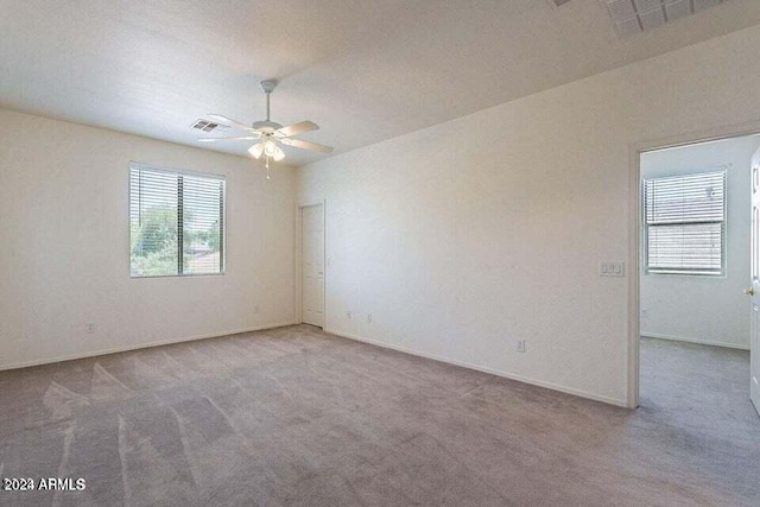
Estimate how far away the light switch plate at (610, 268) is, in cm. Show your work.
Opposite edges: (599, 269), (625, 269)
Physical size ~ 22.1 cm
Size in pixels = 625 - 599 = 26 px
Focal length ~ 370 px
Depth = focal length * physical size / size in pixels = 370 * 22.1 / 26 = 314.5 cm
